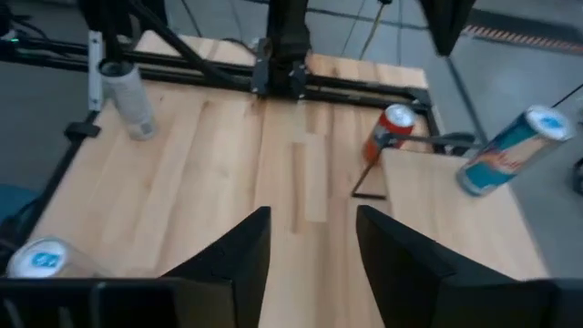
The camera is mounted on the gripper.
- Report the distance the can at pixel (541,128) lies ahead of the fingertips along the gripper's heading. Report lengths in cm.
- The can at pixel (541,128): 22.4cm.
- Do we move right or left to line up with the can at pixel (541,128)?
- Confirmed: right.
